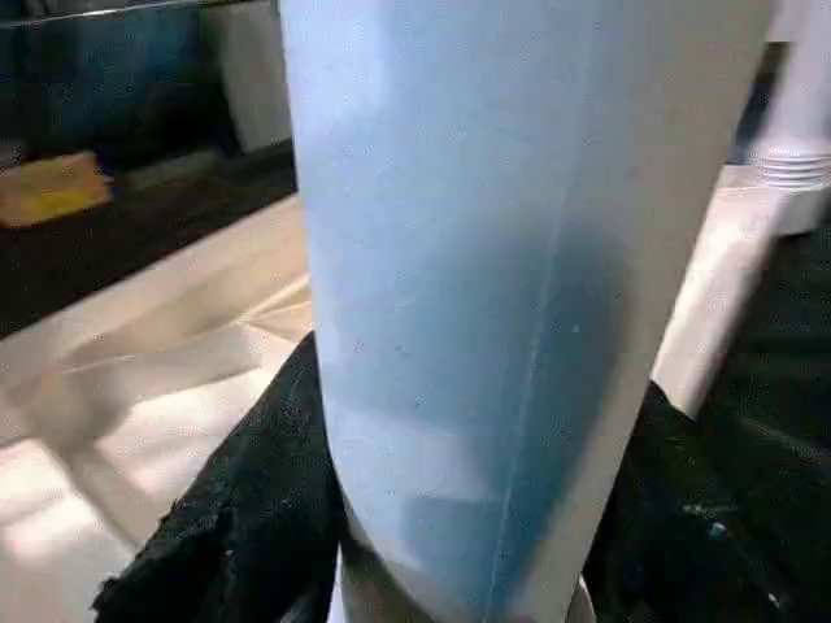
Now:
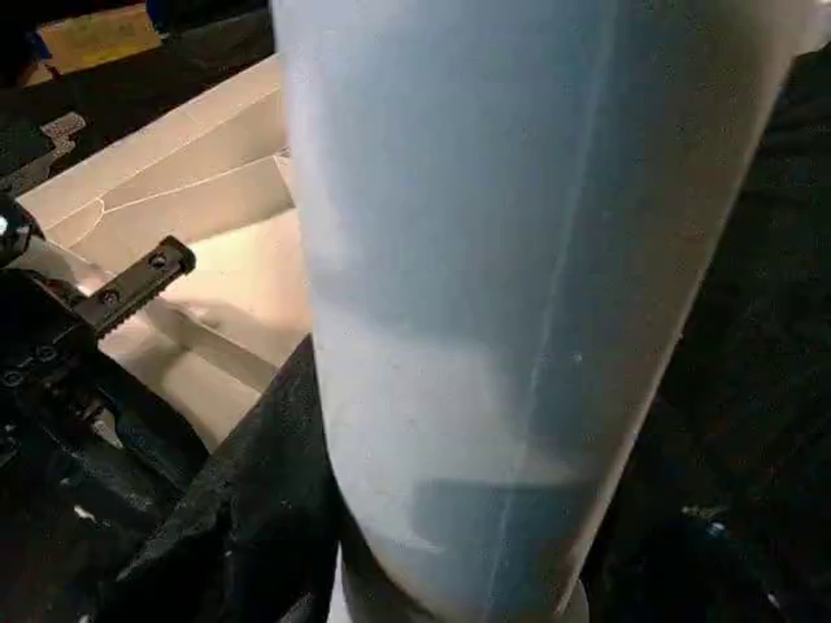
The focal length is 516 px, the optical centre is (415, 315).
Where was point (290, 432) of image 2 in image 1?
on the gripper
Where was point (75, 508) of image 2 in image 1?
out of view
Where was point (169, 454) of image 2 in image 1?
out of view
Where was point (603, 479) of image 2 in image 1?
on the gripper
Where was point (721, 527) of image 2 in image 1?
on the gripper
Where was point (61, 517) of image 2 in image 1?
out of view
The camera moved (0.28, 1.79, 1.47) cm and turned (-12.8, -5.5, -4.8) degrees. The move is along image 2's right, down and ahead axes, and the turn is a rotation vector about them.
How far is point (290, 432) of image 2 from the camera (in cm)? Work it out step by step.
In image 1: it moves with the camera, so can't triangulate
Depth ≈ 7.0 cm
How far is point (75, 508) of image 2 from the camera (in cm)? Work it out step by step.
In image 1: out of view, so can't triangulate
Depth ≈ 17.6 cm
